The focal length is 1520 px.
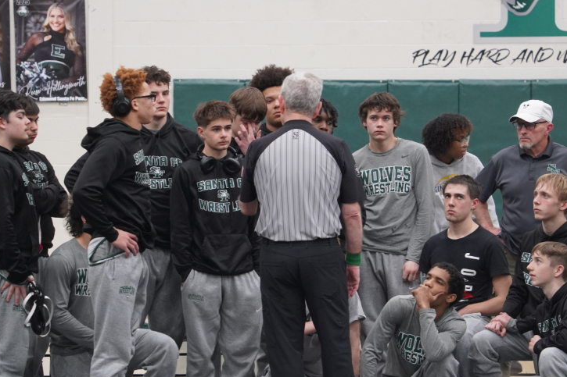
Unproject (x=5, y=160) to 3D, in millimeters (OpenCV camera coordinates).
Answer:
(-1392, -141, 7662)

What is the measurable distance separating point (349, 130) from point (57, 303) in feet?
26.5

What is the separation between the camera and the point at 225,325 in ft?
26.2

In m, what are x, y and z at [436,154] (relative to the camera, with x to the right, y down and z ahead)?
(1.03, -0.22, 10.17)

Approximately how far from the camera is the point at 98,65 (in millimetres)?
15925

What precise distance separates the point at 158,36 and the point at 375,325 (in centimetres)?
843

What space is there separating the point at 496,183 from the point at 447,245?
123 centimetres

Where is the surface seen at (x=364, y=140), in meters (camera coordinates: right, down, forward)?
(0.84, -0.49, 15.77)

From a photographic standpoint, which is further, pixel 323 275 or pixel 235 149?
pixel 235 149

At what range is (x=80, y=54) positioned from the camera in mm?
15841

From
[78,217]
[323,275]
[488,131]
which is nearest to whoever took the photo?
[323,275]

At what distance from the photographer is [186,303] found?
7937mm

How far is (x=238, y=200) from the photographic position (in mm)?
8099

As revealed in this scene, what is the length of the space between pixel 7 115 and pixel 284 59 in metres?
8.29

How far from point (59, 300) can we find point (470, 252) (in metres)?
2.26

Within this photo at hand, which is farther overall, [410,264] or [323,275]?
[410,264]

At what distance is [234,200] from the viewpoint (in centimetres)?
812

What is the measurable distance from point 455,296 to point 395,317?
0.33 m

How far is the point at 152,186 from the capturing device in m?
8.52

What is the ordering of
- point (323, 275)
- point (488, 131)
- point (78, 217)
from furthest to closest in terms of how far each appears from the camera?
point (488, 131), point (78, 217), point (323, 275)

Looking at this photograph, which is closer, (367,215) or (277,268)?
(277,268)

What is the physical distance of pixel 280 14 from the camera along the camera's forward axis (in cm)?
1590

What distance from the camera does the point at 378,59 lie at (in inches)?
627
